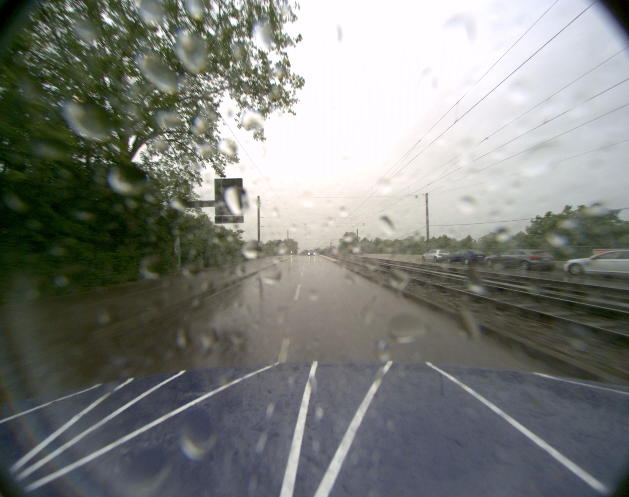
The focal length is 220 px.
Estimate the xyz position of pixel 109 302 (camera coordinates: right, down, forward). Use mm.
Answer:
(-6420, 1592, 6873)

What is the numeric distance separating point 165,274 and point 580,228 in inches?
1374

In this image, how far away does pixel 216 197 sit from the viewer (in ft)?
48.7

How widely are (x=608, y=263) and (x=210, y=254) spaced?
25919 millimetres

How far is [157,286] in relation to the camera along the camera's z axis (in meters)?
9.72

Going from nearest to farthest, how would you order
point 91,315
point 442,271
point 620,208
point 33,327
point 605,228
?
1. point 33,327
2. point 91,315
3. point 442,271
4. point 605,228
5. point 620,208

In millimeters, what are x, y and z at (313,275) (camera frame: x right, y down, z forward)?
(-140, 1521, 13775)

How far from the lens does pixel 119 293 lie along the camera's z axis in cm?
824

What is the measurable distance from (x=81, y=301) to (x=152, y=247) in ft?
24.0

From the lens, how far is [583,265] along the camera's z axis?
1188cm

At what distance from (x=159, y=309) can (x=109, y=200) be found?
7610 mm

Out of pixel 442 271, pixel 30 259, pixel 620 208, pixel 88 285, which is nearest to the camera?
pixel 30 259

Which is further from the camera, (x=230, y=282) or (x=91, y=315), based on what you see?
(x=230, y=282)

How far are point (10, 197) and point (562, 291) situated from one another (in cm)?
1732

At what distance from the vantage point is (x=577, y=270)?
12216 mm

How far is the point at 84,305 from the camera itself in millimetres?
6470

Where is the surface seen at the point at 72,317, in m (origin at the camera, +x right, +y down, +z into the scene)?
(-6.00, 1.63, 5.46)

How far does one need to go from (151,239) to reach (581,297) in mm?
15759

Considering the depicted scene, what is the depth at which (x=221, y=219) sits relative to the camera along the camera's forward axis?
1491 cm

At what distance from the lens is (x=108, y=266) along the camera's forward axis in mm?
8859

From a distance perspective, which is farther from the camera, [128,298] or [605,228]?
[605,228]

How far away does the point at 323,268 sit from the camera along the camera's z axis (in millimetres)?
17923
